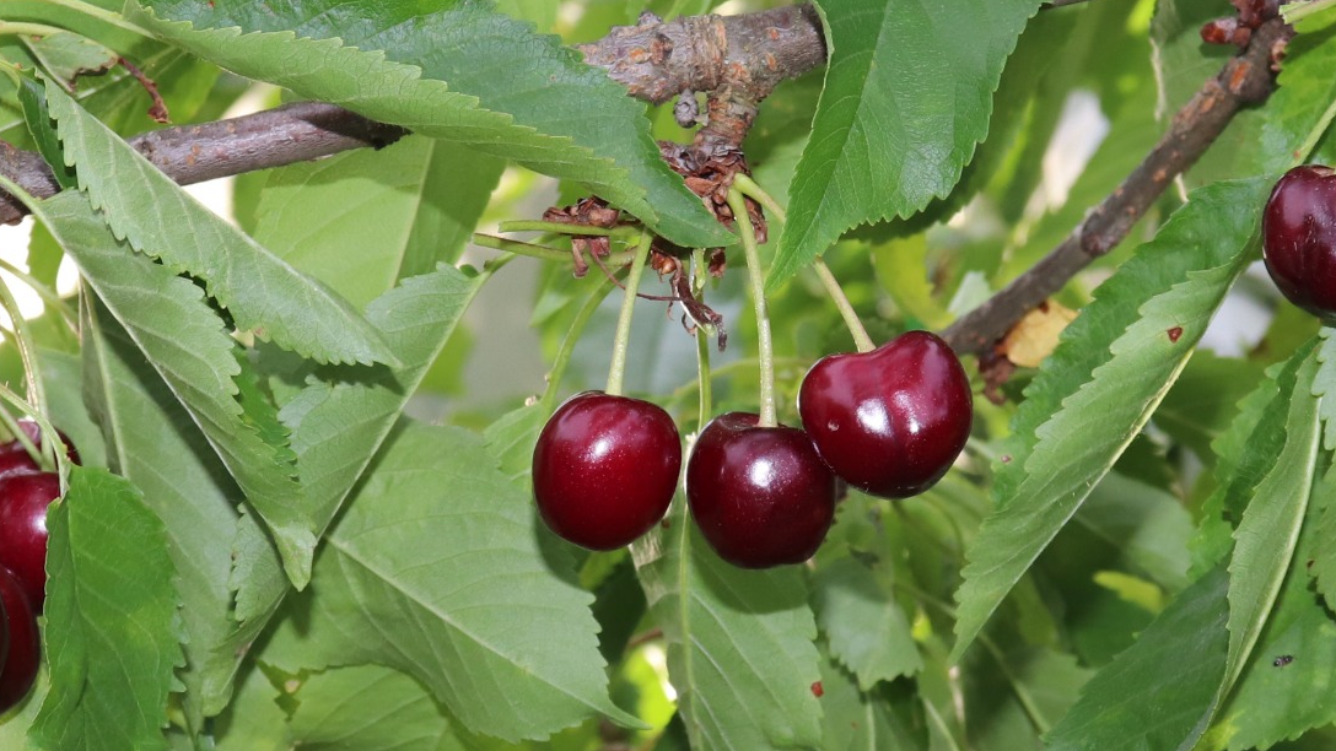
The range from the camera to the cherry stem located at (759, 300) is 17.8 inches.
